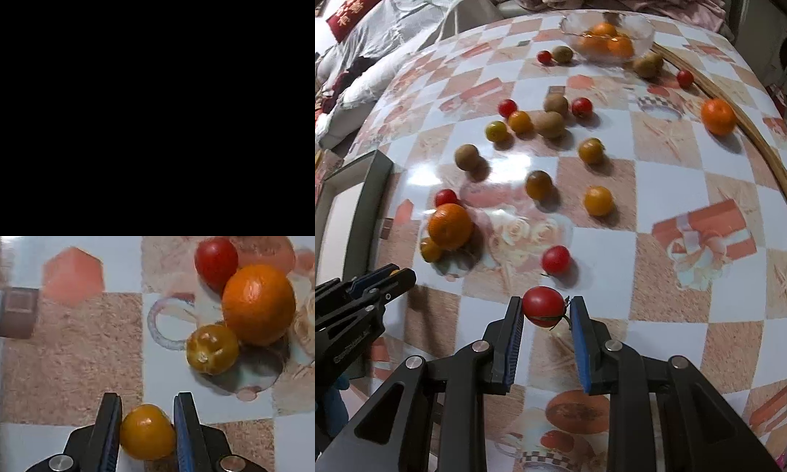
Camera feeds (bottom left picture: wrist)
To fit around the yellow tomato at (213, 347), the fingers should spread 24 mm.
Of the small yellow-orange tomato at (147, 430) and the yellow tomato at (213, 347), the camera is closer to the small yellow-orange tomato.
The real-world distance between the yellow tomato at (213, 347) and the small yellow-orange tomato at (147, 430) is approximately 46 mm.
